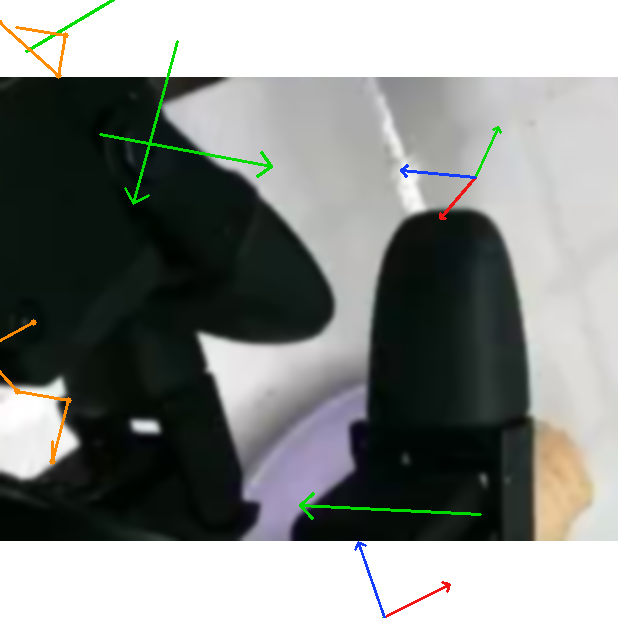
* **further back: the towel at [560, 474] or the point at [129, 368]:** the towel at [560, 474]
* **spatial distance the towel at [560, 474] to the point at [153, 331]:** 333mm
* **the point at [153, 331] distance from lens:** 125mm
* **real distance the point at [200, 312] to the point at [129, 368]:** 14mm
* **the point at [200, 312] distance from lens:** 130mm
